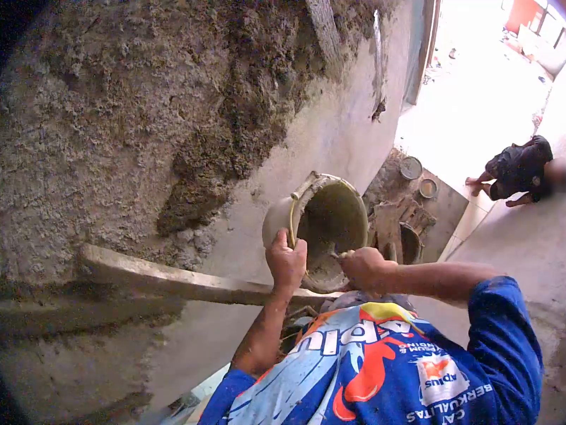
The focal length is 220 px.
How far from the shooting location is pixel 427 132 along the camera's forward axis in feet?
5.293

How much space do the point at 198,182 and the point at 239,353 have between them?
362mm

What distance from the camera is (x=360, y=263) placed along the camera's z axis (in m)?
0.399

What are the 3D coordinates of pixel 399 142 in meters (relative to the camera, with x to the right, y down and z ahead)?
(1.209, -0.757, 1.965)

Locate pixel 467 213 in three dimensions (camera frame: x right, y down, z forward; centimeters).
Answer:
(183.0, -2.1, 158.4)

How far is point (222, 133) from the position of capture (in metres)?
0.425

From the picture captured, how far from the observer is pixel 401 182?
1949 mm

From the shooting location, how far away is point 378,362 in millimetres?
190

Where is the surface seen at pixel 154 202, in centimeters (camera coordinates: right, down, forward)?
(-26.1, -2.3, 38.6)

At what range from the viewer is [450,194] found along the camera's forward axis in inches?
67.21

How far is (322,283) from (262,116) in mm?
428

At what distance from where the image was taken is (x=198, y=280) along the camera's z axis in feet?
1.430

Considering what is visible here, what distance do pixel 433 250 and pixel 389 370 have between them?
2.077 meters

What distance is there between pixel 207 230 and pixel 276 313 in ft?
0.924

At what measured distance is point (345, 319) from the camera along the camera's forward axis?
357 millimetres

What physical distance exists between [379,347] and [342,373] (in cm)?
6.5

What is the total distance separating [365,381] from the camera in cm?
16.5
